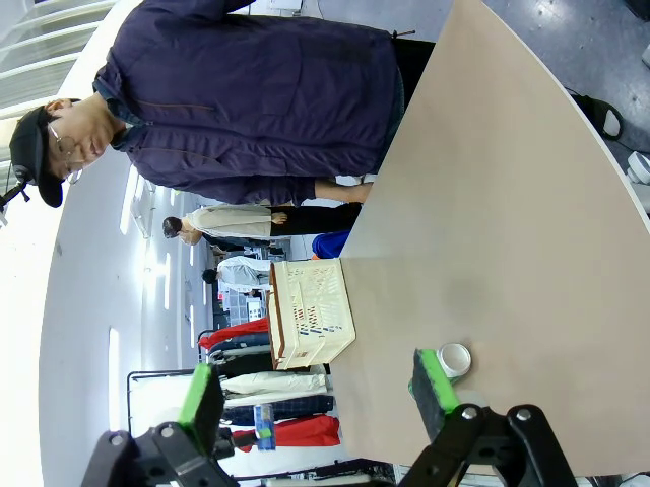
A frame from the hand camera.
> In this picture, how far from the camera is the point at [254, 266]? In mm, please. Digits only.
5224
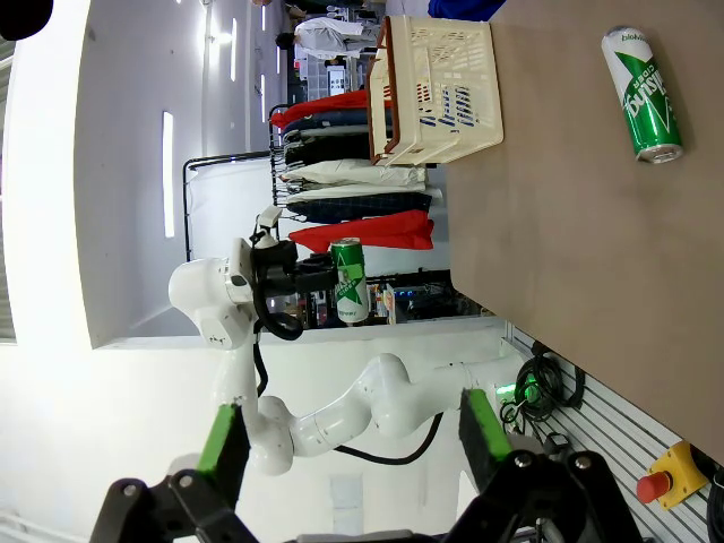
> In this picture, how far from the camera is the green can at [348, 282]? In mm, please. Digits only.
628
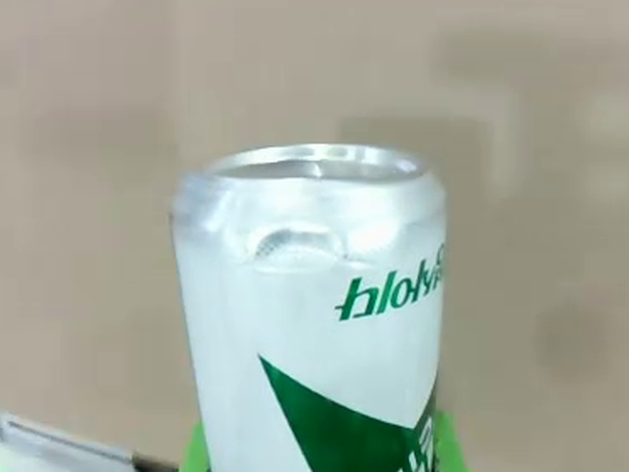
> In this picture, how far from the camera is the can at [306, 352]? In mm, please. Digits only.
92
